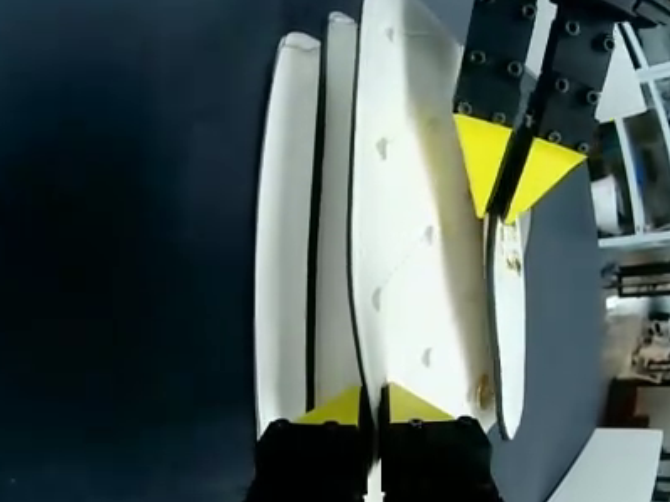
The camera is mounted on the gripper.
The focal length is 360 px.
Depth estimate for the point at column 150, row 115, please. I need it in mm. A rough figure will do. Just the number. 119
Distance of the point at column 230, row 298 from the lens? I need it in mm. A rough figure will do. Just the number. 134
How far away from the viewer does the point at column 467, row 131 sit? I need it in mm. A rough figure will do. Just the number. 114
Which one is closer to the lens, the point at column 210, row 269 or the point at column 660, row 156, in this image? point at column 210, row 269
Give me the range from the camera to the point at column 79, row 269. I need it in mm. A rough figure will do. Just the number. 100
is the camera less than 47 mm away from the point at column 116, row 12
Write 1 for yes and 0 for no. 0
